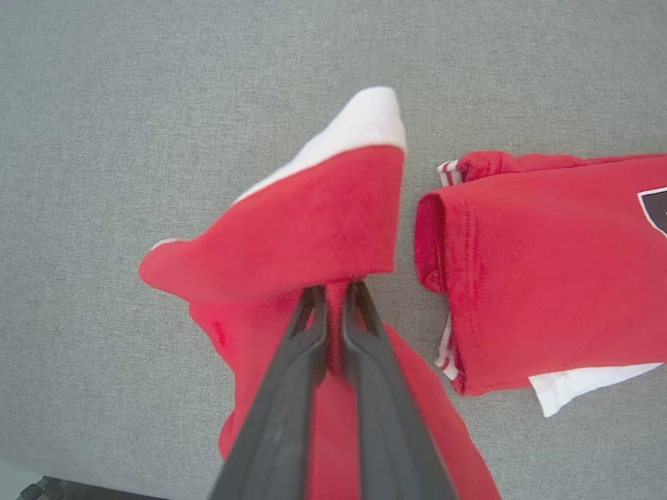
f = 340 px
### distance from the folded red jersey seen at (569, 264) to the spot at pixel (33, 44)?
I'd say 46.4cm.

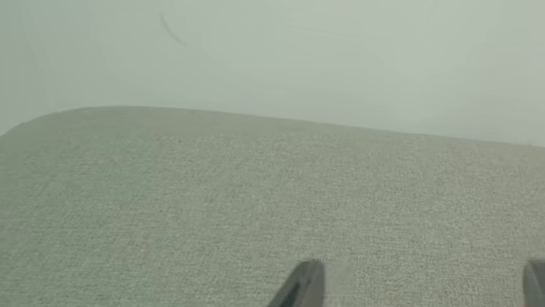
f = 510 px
### distance from the spot at pixel (339, 49) to the spot at pixel (10, 101)?
I'd say 41.8cm.

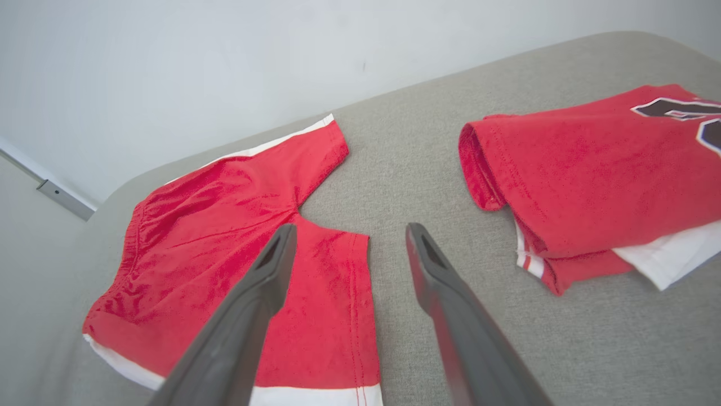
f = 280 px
### distance from the spot at pixel (391, 274) to the folded red jersey seen at (591, 168)?
I'd say 16.1cm.

